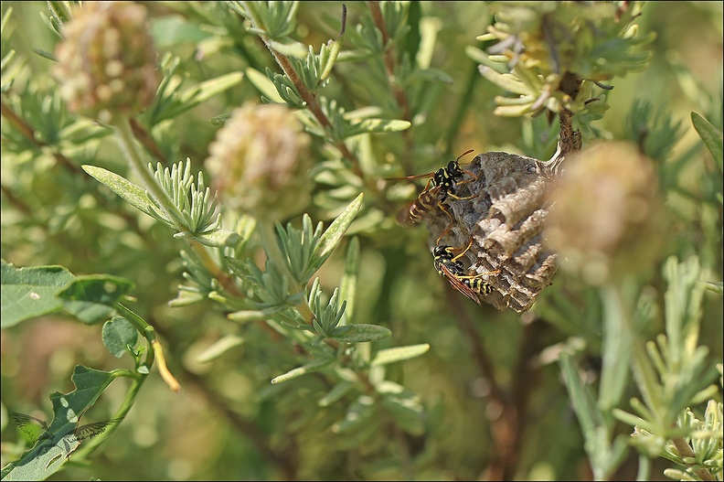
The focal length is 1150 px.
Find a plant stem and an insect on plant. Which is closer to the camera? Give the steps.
Plant stem: at (145, 173), depth ≈ 18.1 cm
Insect on plant: at (435, 192), depth ≈ 22.0 cm
Comparison: 18.1 < 22.0
Closer to the camera: plant stem
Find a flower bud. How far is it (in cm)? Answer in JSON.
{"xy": [606, 213], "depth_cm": 14.8}
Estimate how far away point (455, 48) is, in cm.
29.4
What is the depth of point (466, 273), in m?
0.22
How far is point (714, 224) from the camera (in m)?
0.26
